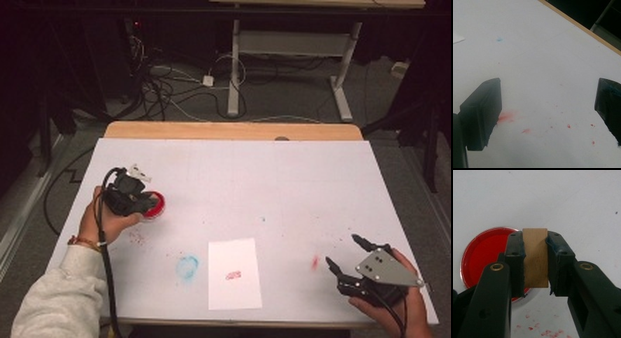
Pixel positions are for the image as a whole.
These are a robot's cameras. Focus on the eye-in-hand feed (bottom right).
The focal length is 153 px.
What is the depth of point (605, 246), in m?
0.163
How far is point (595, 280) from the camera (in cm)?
6.8
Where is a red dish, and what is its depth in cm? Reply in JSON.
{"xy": [482, 257], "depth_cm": 15.5}
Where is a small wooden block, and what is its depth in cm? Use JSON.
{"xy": [535, 257], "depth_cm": 10.3}
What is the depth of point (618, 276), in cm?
15.5
